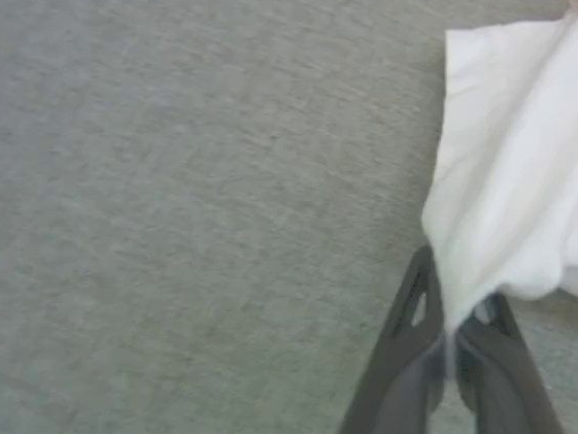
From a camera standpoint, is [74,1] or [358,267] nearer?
[358,267]

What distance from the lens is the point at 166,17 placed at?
166 millimetres

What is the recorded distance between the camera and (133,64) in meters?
0.162

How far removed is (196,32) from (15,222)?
0.235ft

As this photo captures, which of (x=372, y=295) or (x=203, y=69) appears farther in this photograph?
(x=203, y=69)

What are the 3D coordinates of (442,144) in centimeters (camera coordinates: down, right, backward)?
(-2.1, 4.3, -14.1)

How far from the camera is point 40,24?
0.167 m

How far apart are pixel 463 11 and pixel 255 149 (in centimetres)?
8.7

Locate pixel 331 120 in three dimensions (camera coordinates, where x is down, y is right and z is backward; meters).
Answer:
(-0.029, 0.012, -0.154)

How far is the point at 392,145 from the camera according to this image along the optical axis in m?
0.151

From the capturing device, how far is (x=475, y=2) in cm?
16.7

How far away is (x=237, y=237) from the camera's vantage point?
0.479ft

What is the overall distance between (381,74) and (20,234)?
10.8 cm

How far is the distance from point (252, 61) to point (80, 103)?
0.048m

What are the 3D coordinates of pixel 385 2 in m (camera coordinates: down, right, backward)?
(-0.072, 0.031, -0.167)

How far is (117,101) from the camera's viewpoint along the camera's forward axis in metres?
0.159

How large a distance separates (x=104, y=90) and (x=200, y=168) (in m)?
0.035

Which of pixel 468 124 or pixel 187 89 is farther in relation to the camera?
pixel 187 89

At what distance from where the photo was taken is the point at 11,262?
5.84 inches

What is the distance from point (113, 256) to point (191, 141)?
37 millimetres

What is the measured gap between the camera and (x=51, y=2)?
16.9 cm
